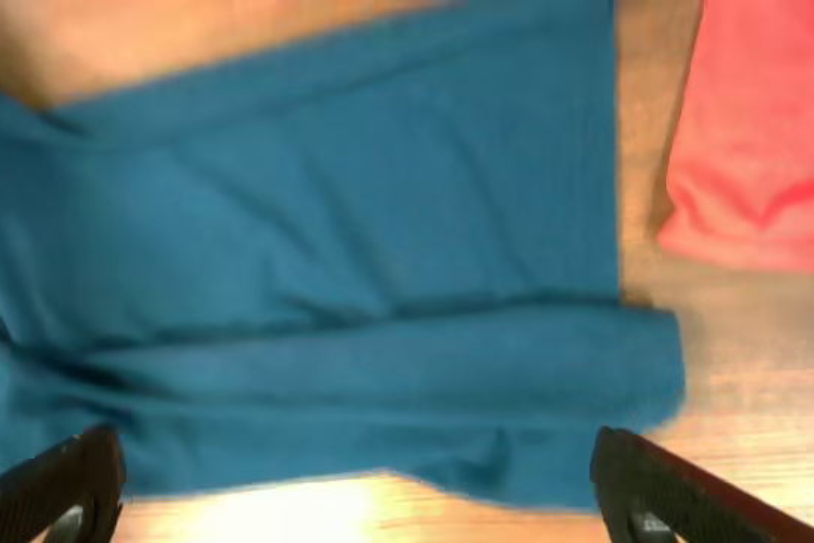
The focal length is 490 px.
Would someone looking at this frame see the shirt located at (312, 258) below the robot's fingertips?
No
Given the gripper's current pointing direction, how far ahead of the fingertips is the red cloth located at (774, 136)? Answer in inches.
8
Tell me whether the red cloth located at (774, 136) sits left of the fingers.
No
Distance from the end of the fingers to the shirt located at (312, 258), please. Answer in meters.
0.25
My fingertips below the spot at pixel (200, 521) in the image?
No
